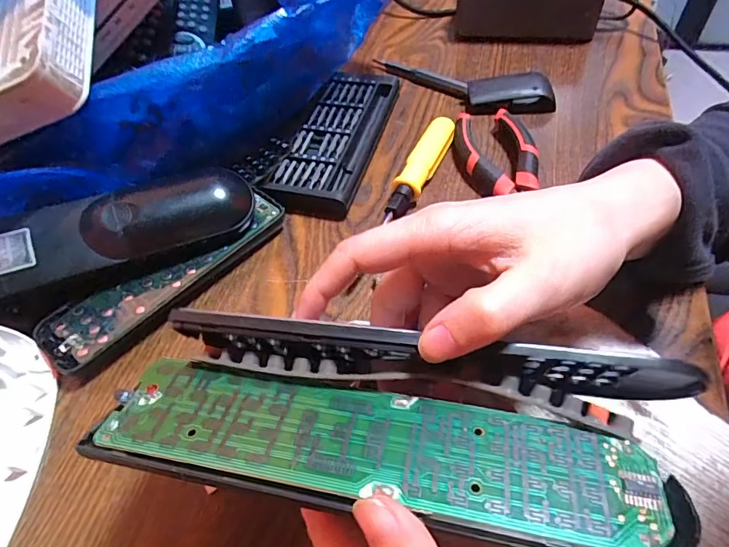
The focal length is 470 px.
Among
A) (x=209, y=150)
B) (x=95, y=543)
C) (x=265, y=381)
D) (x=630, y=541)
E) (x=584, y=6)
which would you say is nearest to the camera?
(x=630, y=541)

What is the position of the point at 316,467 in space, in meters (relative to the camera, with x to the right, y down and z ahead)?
(-0.015, 0.062, 0.149)

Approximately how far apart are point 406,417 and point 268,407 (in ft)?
0.164

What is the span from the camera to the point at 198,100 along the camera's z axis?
0.310 m

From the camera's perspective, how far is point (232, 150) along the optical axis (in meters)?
0.346

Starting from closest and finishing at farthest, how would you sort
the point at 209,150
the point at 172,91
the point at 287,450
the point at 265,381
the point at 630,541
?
the point at 630,541, the point at 287,450, the point at 265,381, the point at 172,91, the point at 209,150

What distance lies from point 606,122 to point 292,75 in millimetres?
246

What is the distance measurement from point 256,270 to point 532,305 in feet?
0.625

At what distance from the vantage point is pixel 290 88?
0.350m

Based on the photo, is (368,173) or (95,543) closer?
(95,543)

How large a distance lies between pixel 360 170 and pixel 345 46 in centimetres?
11.5

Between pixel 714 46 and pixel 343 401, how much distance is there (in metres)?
1.887

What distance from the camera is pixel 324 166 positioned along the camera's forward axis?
33.2cm

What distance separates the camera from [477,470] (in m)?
0.147

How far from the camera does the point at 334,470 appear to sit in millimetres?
148

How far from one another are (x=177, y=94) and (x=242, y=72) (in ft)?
0.147

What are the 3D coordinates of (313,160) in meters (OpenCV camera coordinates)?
(-0.036, -0.082, 0.336)

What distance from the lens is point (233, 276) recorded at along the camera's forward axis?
0.969ft

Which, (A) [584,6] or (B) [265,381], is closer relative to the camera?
(B) [265,381]

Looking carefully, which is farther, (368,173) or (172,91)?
(368,173)

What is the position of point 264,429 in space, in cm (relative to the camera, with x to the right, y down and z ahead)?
(-3.5, 5.4, 16.2)

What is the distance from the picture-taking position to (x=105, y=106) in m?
0.295

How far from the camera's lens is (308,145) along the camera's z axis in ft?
1.153
